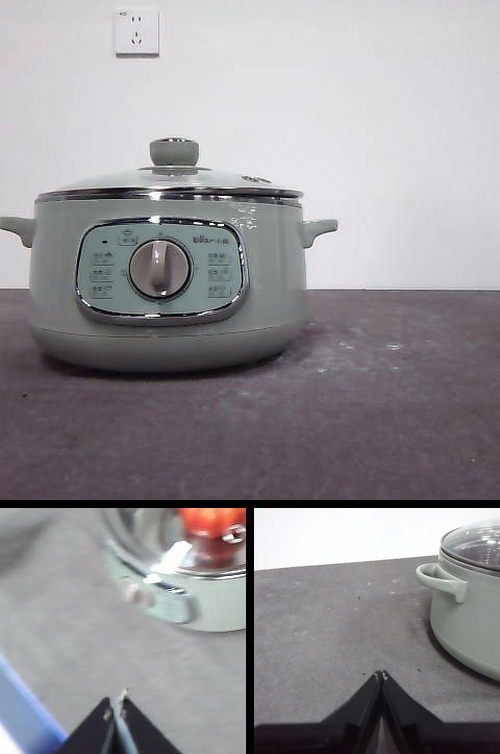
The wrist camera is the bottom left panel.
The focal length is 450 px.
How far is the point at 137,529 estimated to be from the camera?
533 mm

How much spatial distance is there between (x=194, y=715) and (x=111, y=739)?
389mm

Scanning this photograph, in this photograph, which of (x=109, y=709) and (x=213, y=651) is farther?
(x=213, y=651)

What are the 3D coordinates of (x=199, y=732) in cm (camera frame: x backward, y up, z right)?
(-47.8, -10.7, 8.0)

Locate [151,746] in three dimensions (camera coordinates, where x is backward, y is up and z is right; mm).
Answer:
(-98, -25, 6)

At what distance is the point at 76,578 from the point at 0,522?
15.6 cm

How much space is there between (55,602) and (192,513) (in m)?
0.206

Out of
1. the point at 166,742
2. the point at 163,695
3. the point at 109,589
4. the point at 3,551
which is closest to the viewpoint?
the point at 166,742

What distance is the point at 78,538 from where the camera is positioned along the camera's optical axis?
0.606 m

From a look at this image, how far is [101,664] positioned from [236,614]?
0.168 m

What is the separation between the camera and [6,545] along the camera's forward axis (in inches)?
24.52

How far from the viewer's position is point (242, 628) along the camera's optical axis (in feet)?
1.589

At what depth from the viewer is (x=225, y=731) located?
47.4 centimetres

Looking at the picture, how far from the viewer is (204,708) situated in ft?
1.599

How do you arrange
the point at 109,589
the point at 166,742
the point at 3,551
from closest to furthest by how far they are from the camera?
the point at 166,742
the point at 109,589
the point at 3,551

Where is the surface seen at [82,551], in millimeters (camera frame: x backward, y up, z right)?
(-596, 106, -54)

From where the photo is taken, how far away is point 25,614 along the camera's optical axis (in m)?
0.573

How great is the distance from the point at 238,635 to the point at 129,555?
0.170 metres

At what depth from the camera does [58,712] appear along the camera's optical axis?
51.4 cm

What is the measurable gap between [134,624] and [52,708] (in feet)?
0.451

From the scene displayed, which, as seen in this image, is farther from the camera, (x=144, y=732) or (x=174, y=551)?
(x=174, y=551)

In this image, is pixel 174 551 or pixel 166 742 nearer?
pixel 166 742

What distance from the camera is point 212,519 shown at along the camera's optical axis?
1.551 feet
